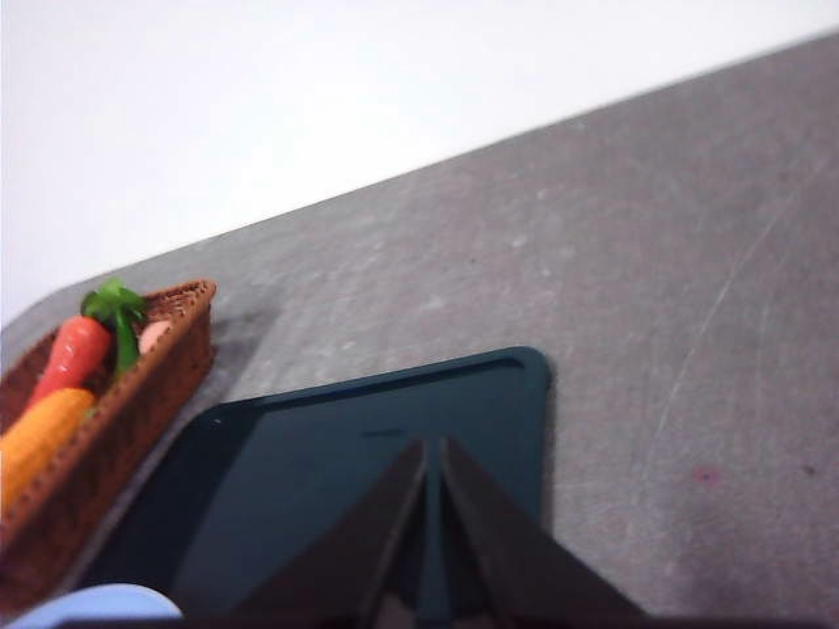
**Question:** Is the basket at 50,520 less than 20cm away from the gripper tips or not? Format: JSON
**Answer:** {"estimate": false}

